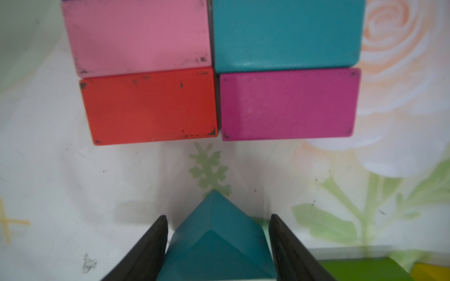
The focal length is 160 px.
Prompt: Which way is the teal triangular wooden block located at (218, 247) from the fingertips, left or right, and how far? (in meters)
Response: 0.001 left

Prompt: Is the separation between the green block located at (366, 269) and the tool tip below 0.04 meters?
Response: no

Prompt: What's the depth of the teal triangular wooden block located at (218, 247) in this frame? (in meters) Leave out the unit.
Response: 0.068

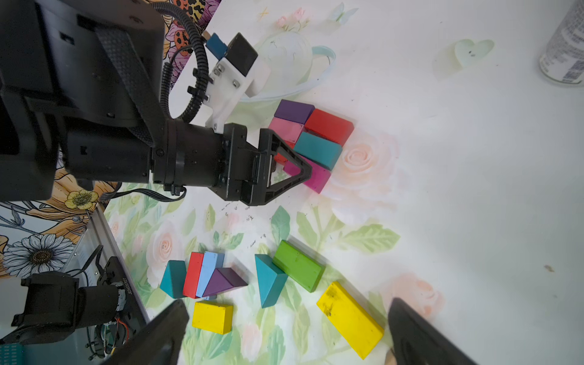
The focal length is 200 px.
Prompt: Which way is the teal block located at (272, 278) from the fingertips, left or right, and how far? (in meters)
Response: 0.017 left

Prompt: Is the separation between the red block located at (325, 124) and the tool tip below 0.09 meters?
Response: no

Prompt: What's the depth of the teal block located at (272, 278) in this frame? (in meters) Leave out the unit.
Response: 0.233

